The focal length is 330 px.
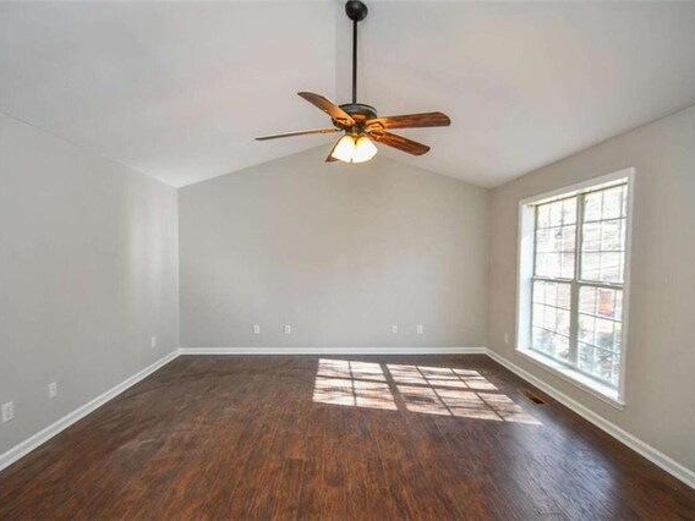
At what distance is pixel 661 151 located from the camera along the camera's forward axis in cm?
223

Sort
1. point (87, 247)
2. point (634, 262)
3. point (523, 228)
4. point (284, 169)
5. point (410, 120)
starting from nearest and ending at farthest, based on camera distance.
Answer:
1. point (410, 120)
2. point (634, 262)
3. point (87, 247)
4. point (523, 228)
5. point (284, 169)

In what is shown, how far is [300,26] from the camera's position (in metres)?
2.19

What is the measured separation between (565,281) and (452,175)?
7.01ft

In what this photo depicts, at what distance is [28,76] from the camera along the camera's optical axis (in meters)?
2.00

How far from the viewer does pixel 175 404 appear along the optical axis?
326cm

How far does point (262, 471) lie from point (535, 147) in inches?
141

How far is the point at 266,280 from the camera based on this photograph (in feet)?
15.8

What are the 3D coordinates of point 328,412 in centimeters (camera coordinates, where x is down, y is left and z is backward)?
(140, 17, -303)

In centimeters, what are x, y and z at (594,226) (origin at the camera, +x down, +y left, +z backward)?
(-31, -226, -295)

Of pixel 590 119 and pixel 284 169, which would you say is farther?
pixel 284 169

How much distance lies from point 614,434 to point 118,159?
5.17 m

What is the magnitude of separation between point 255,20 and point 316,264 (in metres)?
3.18

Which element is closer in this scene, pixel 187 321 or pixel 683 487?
pixel 683 487

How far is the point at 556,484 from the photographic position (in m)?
2.05

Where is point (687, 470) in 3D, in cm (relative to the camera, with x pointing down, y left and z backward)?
(132, -215, -202)

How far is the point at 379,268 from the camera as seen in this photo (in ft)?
15.8

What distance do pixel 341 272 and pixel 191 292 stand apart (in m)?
2.18

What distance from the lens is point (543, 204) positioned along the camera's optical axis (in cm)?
380

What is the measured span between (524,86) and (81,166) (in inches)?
145

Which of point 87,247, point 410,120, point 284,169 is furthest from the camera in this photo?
point 284,169

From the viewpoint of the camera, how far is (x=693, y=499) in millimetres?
1885

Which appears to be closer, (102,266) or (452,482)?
(452,482)
